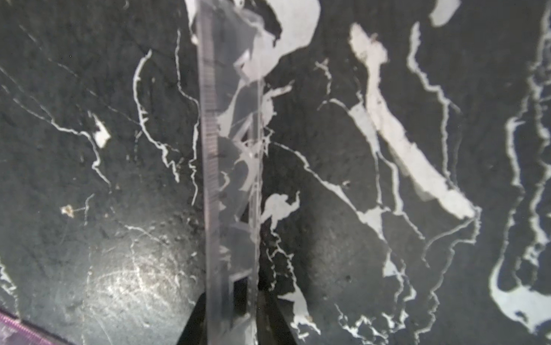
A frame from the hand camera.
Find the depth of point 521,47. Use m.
0.081

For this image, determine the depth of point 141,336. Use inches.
3.5

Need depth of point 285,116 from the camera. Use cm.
7.6

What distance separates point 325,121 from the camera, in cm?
7.8

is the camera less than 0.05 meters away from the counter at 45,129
No.

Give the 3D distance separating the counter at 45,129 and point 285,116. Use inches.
2.9

